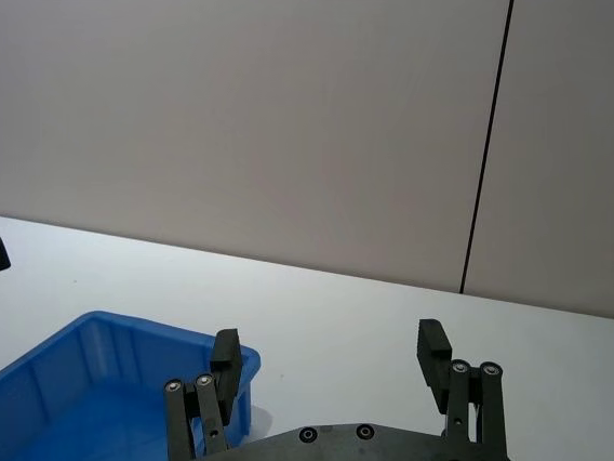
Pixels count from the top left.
viewer distance to point <523, 323> (meters): 0.503
distant one of point <95, 123>, point <347, 107>: point <95, 123>
point <347, 107> distance from point <523, 323> (meters): 0.337
